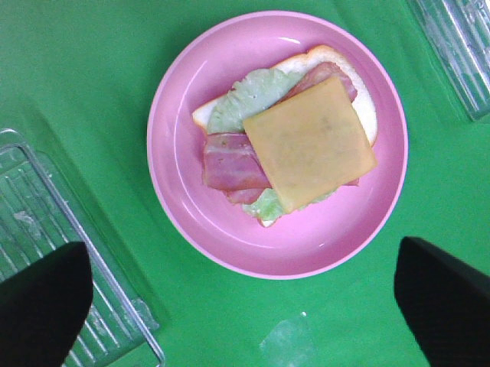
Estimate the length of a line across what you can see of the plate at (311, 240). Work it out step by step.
Actual size ≈ 20.7 cm
Opposite edges: (147, 144), (407, 144)
Size in the image = 407 − 147 = 260 px
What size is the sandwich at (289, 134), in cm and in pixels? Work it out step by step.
Actual size ≈ 15.1 cm
Opposite edges: (202, 175), (371, 97)
Size in the image = √((371 − 202)² + (175 − 97)²) = 186 px
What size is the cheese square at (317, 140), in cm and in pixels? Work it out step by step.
Actual size ≈ 8.6 cm
Opposite edges: (262, 168), (359, 121)
Size in the image = √((359 − 262)² + (168 − 121)²) = 108 px
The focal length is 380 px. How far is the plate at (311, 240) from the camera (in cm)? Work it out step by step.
Distance from the camera = focal length × actual size / size in the image = 380 × 20.7 / 260 = 30.3 cm
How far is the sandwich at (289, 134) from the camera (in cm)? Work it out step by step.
Distance from the camera = focal length × actual size / size in the image = 380 × 15.1 / 186 = 30.8 cm
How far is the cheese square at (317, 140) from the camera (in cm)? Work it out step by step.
Distance from the camera = focal length × actual size / size in the image = 380 × 8.6 / 108 = 30.3 cm
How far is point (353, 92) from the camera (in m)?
0.303
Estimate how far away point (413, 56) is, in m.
0.344
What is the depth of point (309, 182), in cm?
29.8
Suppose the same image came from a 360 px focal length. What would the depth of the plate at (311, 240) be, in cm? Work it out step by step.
Distance from the camera = focal length × actual size / size in the image = 360 × 20.7 / 260 = 28.7 cm
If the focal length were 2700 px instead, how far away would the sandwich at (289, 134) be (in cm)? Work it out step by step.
Distance from the camera = focal length × actual size / size in the image = 2700 × 15.1 / 186 = 219.2 cm
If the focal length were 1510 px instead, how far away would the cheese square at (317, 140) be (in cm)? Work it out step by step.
Distance from the camera = focal length × actual size / size in the image = 1510 × 8.6 / 108 = 120.2 cm
